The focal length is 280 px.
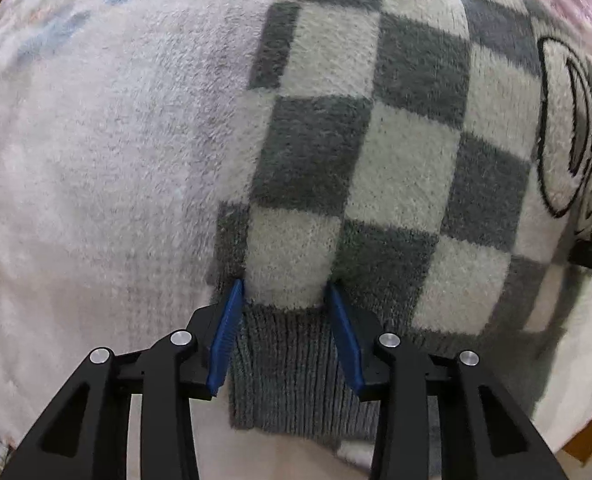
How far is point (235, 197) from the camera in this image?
0.155 meters

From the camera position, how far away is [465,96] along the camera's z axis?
12.6 cm

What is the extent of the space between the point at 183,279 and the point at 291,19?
0.599 ft

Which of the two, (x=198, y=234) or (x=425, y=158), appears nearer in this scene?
(x=425, y=158)

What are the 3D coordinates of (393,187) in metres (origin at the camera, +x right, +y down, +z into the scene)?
(0.052, -0.027, 0.139)

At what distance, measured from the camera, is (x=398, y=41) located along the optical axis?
0.126 meters

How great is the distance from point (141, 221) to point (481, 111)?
22.8cm

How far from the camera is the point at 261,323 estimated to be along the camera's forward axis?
0.529 ft

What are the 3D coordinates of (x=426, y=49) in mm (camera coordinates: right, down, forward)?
(82, -113, 124)

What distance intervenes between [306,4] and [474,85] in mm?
120

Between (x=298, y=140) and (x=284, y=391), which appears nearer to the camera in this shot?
(x=298, y=140)

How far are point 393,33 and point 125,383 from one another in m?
0.219

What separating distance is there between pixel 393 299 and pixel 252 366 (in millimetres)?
97

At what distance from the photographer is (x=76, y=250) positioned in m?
0.158

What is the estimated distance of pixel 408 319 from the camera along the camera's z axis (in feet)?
0.487

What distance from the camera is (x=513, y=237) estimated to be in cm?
13.4

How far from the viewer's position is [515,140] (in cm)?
12.5

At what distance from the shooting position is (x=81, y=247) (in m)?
0.159

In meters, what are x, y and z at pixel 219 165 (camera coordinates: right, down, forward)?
(-0.046, -0.044, 0.157)

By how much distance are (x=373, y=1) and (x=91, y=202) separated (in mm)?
241

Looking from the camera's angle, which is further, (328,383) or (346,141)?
(328,383)
